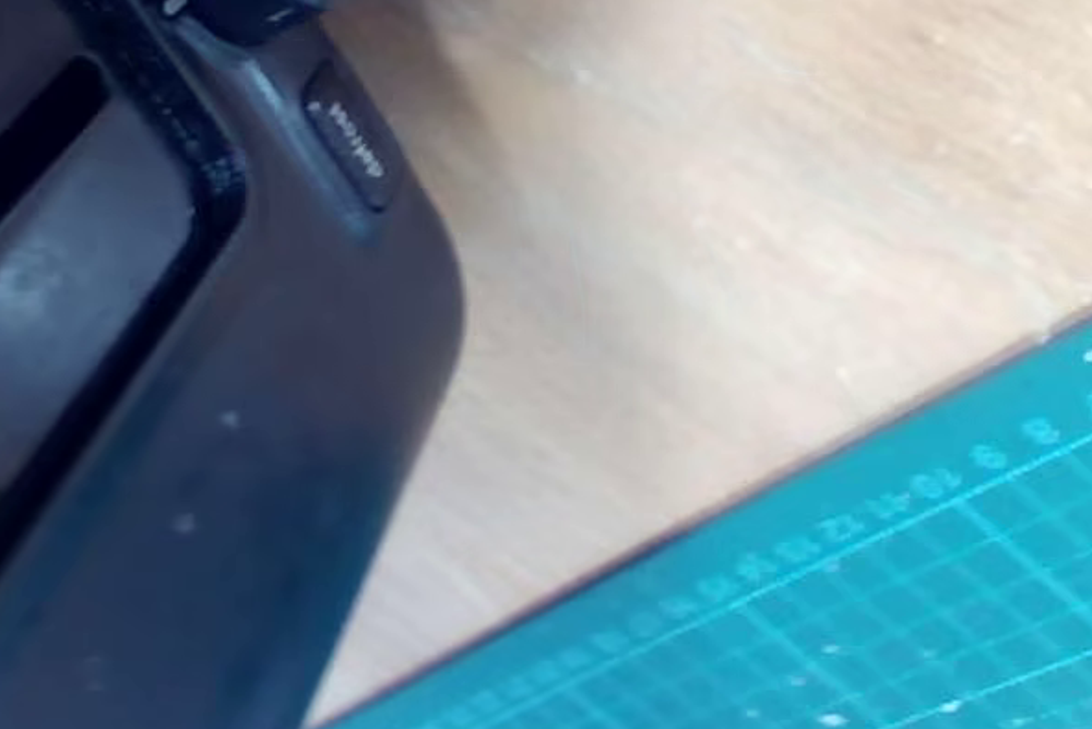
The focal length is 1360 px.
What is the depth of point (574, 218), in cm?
32.8
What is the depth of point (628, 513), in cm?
38.0
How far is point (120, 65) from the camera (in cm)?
22.5
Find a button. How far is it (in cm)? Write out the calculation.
Location: (342, 113)
Opposite edges: (314, 76), (394, 193)
Span in the image = sqrt((394 - 314)^2 + (193 - 76)^2) = 142 px
Real span ≈ 2.9 cm
Distance from the camera = focal length * real span / span in the image = 1360 * 2.9 / 142 = 27.8 cm
